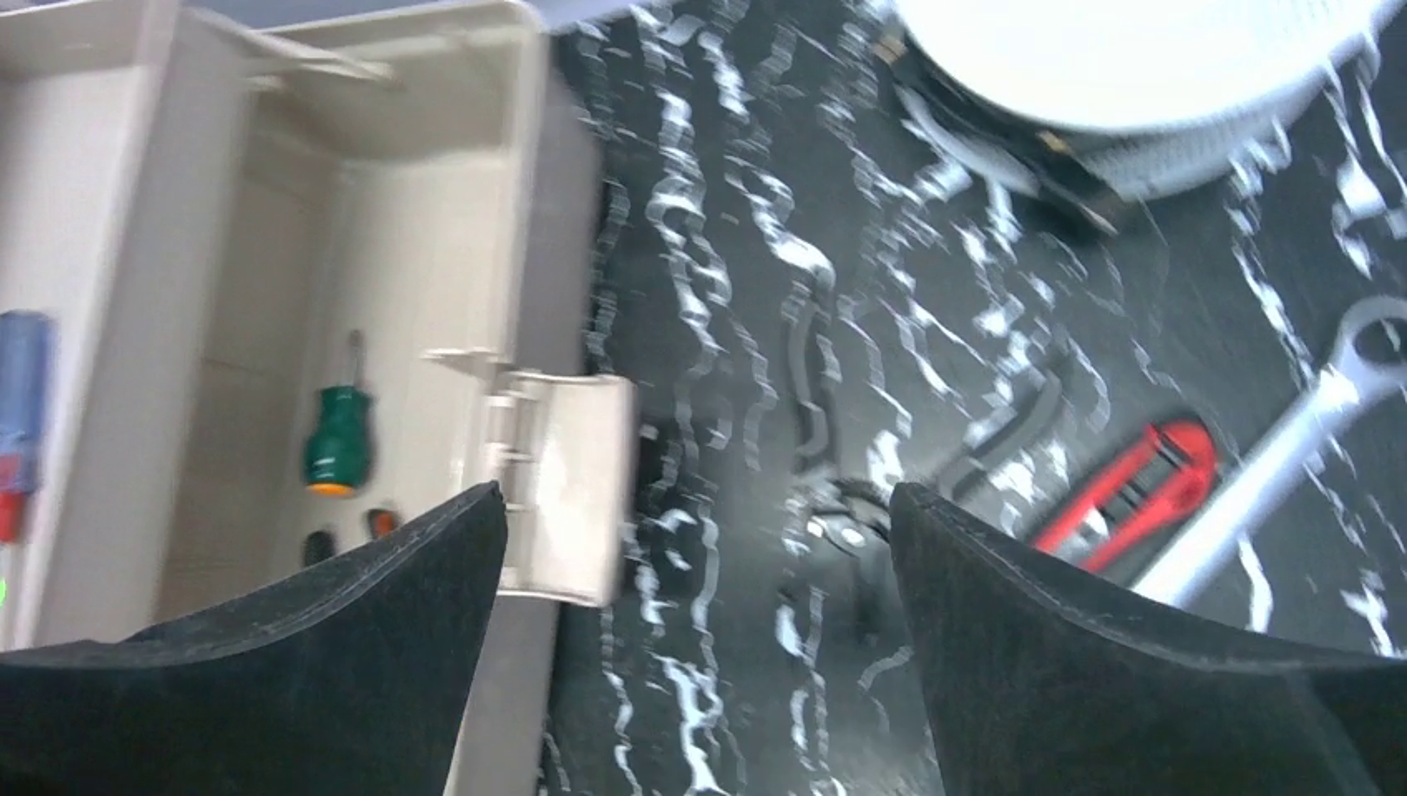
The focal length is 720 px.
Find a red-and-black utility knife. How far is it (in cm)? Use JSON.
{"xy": [1150, 488], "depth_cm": 30.4}
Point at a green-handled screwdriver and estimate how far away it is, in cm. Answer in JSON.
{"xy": [339, 443], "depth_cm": 40.1}
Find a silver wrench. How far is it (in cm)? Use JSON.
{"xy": [1356, 380], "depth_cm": 29.4}
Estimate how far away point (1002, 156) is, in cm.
35.0
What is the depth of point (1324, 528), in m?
0.294
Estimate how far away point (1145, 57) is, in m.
0.281
